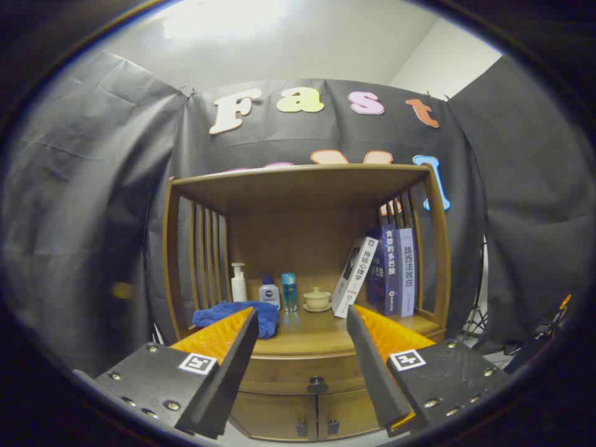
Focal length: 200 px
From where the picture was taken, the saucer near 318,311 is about 52.9 cm away.
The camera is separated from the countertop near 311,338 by 36.3 cm.
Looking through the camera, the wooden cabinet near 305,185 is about 44.5 cm away.
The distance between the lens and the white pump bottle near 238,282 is 56.9 cm.
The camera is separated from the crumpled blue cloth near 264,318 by 37.8 cm.
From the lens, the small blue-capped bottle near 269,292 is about 57.7 cm away.
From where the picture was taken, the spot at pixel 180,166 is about 75.8 cm away.
